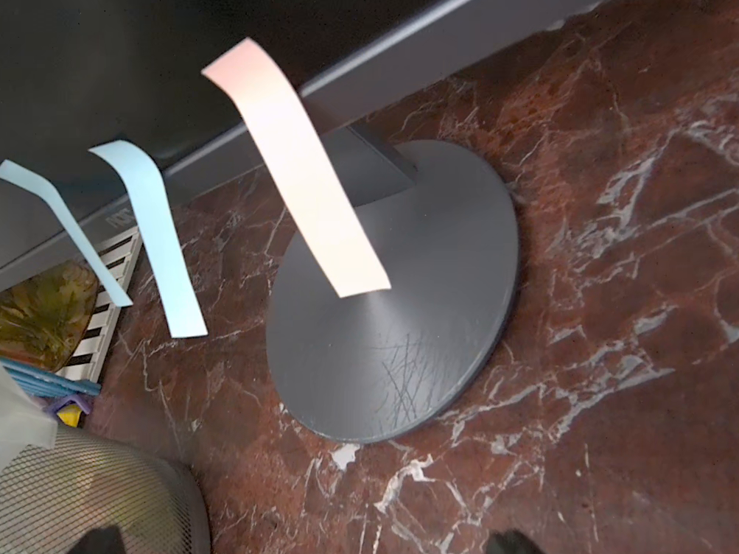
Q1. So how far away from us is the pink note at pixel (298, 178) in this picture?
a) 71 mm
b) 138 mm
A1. b)

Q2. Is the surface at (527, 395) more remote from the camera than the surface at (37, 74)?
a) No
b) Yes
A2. b)

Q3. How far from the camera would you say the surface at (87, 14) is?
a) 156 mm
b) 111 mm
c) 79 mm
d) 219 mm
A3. b)

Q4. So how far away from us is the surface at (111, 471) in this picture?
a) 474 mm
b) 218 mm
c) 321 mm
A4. c)

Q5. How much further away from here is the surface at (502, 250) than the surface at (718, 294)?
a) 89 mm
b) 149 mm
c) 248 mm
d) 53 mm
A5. d)

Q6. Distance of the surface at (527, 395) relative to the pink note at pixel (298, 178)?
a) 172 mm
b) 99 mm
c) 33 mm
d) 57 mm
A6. a)

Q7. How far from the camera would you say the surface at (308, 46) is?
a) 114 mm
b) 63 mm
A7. a)

